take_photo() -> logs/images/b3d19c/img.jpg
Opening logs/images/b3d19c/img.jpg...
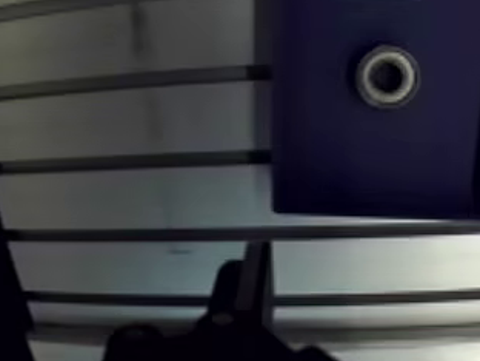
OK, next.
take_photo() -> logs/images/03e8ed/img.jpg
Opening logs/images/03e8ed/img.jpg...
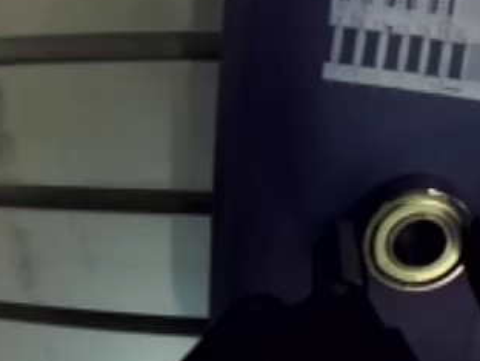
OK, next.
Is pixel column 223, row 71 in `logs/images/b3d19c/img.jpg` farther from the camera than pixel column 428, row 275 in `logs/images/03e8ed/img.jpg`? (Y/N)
Y

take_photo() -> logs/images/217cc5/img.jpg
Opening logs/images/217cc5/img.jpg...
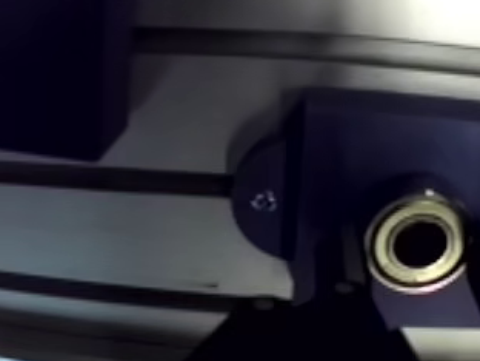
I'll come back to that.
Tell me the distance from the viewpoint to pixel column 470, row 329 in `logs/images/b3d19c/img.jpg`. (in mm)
366 mm

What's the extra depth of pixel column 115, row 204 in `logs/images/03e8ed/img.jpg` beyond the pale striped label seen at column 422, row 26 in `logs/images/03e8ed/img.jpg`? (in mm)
44 mm

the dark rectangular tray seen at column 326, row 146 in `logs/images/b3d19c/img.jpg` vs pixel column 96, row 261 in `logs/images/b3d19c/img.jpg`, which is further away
pixel column 96, row 261 in `logs/images/b3d19c/img.jpg`

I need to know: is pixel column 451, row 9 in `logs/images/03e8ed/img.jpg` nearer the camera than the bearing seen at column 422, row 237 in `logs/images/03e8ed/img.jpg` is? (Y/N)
Y

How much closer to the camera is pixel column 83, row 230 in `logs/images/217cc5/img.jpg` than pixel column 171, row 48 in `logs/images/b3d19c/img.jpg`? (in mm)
108 mm

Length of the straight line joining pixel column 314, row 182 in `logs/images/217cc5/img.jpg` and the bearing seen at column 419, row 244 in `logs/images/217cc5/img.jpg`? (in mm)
37 mm

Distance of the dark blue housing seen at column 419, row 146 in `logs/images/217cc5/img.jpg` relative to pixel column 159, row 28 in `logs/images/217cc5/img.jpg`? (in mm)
92 mm

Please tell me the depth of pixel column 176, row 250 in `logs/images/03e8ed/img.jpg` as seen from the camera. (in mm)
195 mm

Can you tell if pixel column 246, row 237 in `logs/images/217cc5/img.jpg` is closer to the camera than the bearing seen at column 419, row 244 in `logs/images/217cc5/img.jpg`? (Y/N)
N

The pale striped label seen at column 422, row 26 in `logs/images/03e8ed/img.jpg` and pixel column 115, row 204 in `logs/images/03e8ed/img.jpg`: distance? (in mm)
111 mm

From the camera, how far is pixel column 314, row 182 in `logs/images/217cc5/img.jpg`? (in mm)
174 mm

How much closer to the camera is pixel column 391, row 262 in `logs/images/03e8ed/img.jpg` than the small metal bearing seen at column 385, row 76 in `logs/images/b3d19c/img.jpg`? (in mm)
138 mm

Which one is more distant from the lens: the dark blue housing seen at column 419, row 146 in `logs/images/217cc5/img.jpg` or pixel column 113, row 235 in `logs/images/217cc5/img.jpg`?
pixel column 113, row 235 in `logs/images/217cc5/img.jpg`

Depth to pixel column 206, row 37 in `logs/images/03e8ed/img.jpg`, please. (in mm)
167 mm

